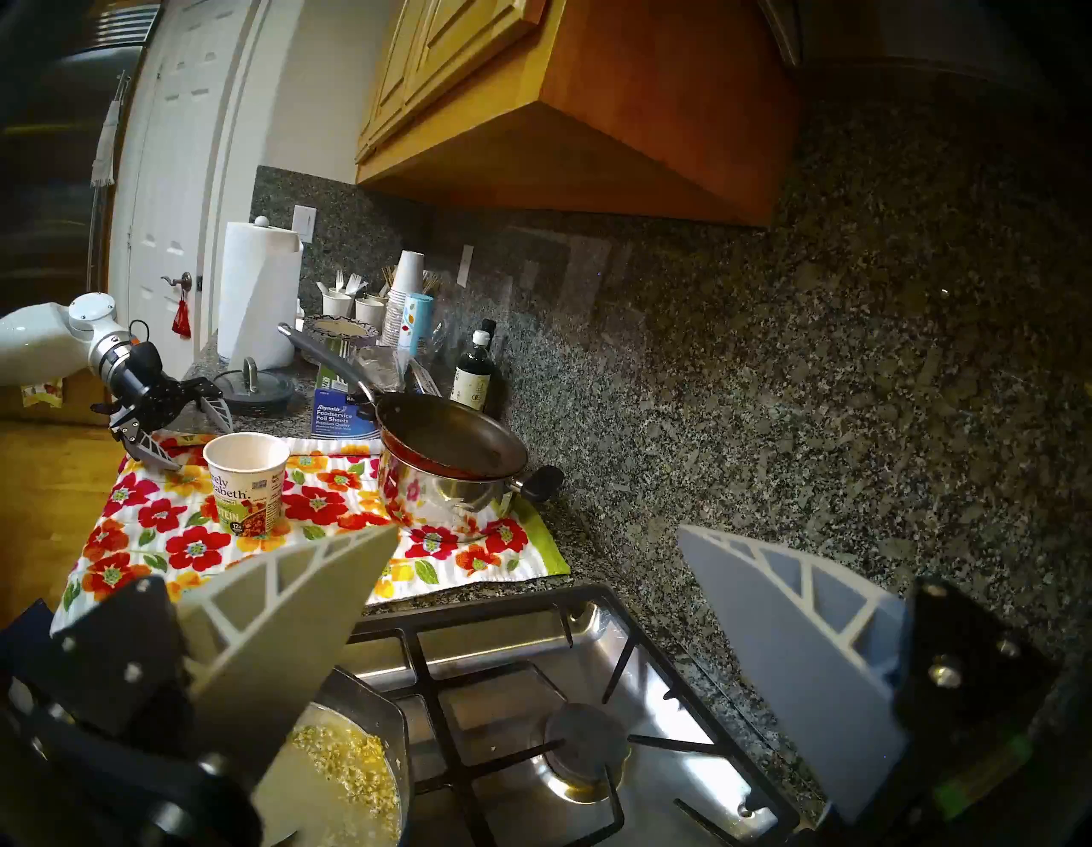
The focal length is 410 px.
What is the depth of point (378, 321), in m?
1.24
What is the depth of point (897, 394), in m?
0.29
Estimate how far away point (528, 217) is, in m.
0.84
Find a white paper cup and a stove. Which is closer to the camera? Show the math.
White paper cup: pixel (252, 486), depth ≈ 40.8 cm
Stove: pixel (559, 733), depth ≈ 31.0 cm
Depths: 31.0 < 40.8
Closer: stove
